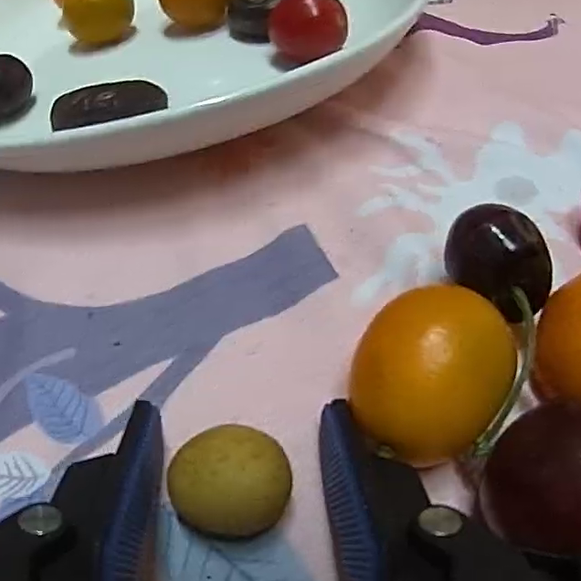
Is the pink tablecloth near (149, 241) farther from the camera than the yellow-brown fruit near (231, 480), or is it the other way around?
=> the pink tablecloth
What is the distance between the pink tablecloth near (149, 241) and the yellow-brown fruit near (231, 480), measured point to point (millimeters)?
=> 92 millimeters
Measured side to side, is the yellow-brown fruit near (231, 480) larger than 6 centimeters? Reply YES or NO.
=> NO
